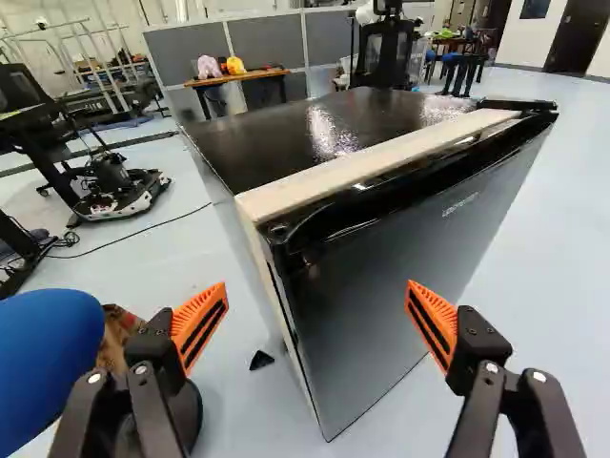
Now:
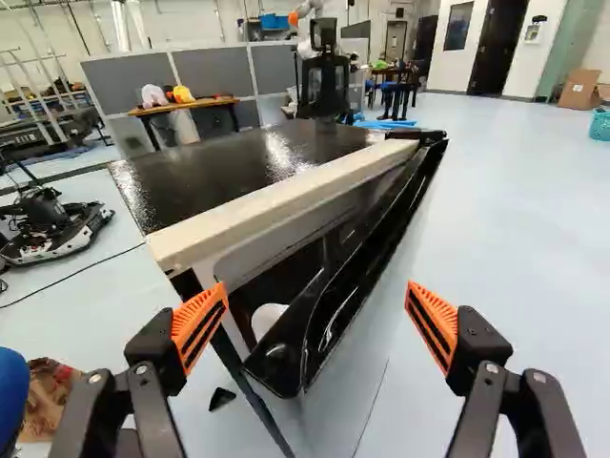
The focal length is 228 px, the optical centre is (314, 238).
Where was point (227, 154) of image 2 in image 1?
[299, 120]
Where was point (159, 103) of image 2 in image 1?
[213, 75]
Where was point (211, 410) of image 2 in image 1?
[251, 370]
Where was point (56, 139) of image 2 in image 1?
[120, 109]
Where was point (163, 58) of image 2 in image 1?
[219, 28]
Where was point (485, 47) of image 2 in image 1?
[571, 16]
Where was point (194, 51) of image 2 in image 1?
[249, 19]
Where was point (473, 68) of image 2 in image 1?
[554, 40]
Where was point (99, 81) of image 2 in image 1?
[159, 52]
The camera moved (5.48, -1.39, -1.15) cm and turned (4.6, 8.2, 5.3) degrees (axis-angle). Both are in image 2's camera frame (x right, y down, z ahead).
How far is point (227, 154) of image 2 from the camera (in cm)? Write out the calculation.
In image 1: (299, 120)
Lens distortion: small
Without the rotation = (299, 120) rotated by (-4.6, -8.2, -5.3) degrees = (257, 143)
Disparity in x = 257 − 227 = 30 px
Pixels from centre = 257 − 314 = -57 px
Depth = (focal length × move right − pixels from centre × move ahead) ÷ disparity = (228 × 5.48 − (-57) × (-1.15)) ÷ 30 = (1249.44 − 65.55) ÷ 30 = 1183.89 ÷ 30 = 39.5 cm
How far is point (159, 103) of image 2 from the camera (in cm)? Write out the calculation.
In image 1: (213, 75)
Lens distortion: small
Without the rotation = (213, 75) rotated by (-4.6, -8.2, -5.3) degrees = (163, 101)
Disparity in x = 163 − 159 = 4 px, too small to triangulate
Depth ≈ 206.5 cm
